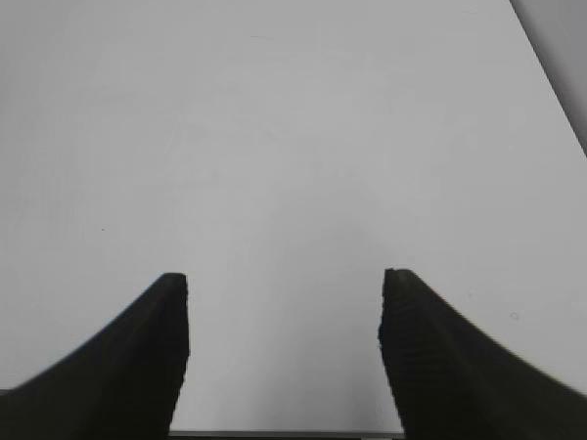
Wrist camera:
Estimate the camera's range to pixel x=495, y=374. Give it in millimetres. 76
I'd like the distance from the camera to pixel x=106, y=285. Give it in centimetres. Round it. 39
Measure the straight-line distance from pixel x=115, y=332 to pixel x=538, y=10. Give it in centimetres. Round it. 70
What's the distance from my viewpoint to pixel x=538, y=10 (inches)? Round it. 24
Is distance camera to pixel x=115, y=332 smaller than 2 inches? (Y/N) N
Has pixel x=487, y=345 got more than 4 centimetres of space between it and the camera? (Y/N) Y
